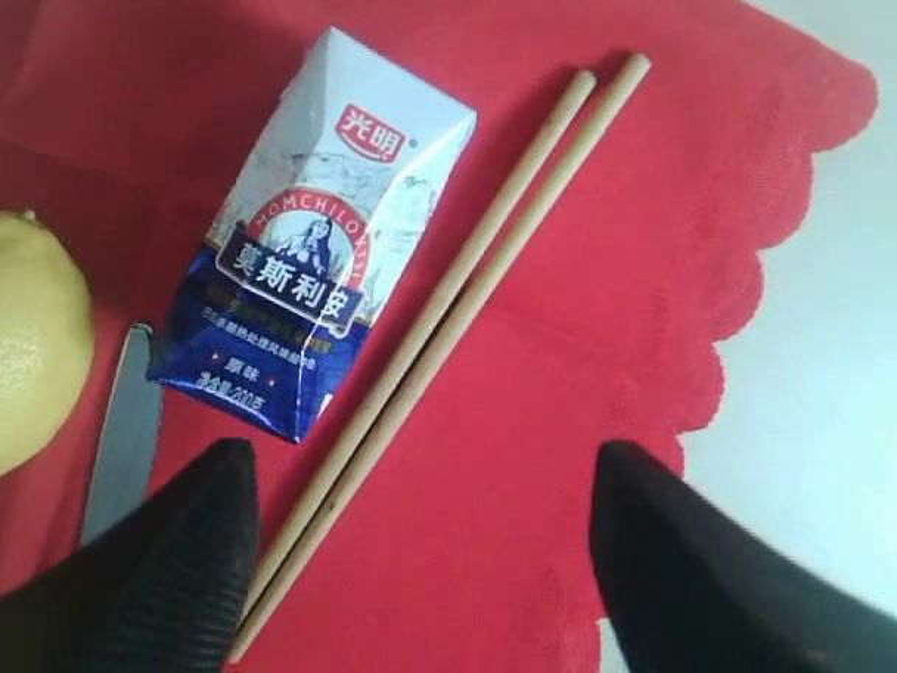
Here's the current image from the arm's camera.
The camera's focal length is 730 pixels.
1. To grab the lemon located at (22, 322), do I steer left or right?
Left.
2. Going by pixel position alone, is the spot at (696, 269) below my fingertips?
No.
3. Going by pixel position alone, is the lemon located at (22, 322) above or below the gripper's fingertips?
Above.
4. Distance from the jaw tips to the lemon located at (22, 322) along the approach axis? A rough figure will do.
0.07 m.
